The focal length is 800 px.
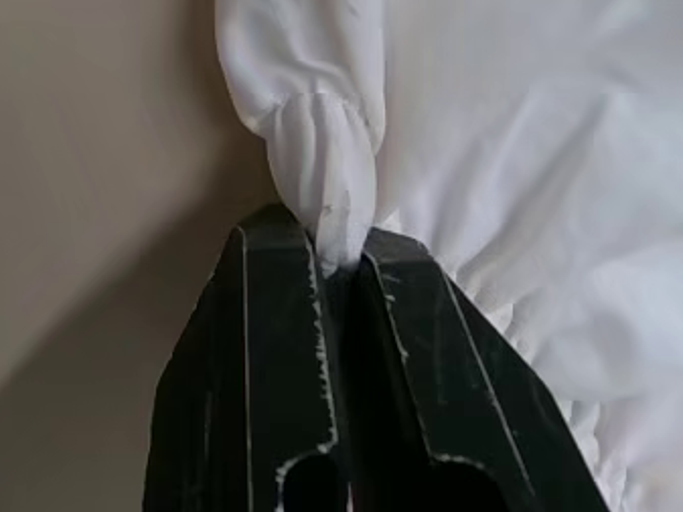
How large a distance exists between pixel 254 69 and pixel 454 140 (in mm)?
28

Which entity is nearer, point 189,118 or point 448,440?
point 448,440

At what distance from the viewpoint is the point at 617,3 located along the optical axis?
100mm

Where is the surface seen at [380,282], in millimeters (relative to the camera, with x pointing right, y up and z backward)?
(3, -2, -76)

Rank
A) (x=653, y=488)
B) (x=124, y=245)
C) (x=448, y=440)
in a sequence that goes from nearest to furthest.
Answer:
(x=448, y=440), (x=124, y=245), (x=653, y=488)

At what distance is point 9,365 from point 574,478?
0.203ft

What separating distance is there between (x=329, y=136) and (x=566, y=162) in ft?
0.120

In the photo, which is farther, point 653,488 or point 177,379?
point 653,488

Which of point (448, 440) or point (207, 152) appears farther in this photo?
point (207, 152)

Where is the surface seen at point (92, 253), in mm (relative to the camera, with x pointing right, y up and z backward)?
(-30, 0, -93)

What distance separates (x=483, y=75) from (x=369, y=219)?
1.07 inches

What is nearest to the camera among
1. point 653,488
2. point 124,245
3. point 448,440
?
point 448,440

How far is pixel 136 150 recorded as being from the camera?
94mm

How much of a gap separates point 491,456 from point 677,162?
0.213ft

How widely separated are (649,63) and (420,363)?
0.194 ft

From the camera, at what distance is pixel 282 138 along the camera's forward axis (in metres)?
0.085

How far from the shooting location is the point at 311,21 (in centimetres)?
8.4

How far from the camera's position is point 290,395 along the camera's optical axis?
6.3 cm

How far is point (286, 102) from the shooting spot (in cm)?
8.4

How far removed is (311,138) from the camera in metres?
0.083

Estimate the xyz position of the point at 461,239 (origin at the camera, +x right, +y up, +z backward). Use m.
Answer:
(0.015, 0.002, -0.103)

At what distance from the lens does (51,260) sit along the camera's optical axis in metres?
0.091

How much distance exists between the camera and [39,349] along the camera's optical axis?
0.302 ft
